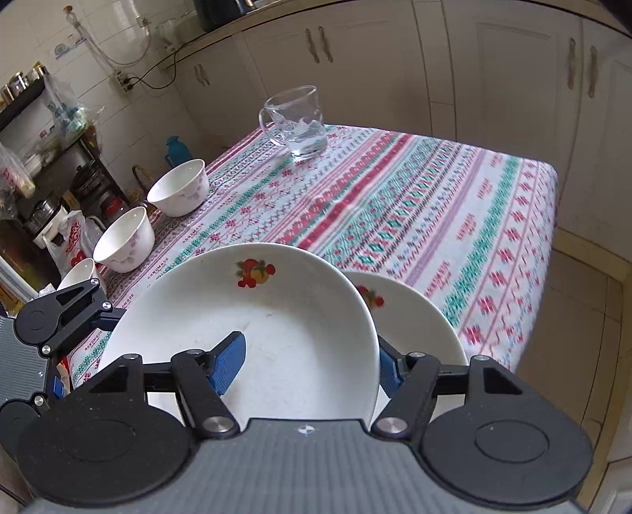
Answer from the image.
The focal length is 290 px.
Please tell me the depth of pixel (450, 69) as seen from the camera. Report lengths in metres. 0.615 m.
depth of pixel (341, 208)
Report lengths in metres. 0.329 m.
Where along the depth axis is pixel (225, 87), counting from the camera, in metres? 1.284 m.
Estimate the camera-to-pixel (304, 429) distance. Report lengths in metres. 0.055 m.
